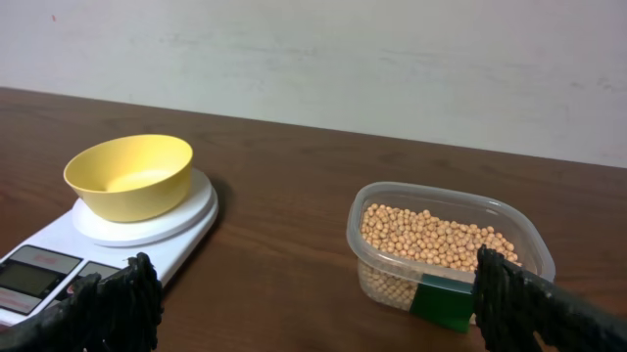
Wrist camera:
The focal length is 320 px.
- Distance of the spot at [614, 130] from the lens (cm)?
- ~51.1 centimeters
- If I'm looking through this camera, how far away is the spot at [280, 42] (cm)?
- ~56.4 centimeters
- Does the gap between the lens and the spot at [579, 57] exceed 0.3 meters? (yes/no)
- yes
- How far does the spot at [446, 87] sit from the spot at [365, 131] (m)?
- ~0.157 meters
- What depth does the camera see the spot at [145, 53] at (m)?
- ~0.632 meters
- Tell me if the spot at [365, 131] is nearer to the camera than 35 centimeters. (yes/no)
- no
